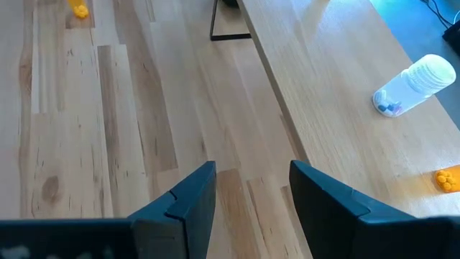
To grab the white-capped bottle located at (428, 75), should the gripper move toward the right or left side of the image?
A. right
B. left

A

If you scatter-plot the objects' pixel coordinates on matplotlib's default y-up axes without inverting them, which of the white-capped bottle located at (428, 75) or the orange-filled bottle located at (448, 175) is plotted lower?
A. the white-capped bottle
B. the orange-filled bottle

A

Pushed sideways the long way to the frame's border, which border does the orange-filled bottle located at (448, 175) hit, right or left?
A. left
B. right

A

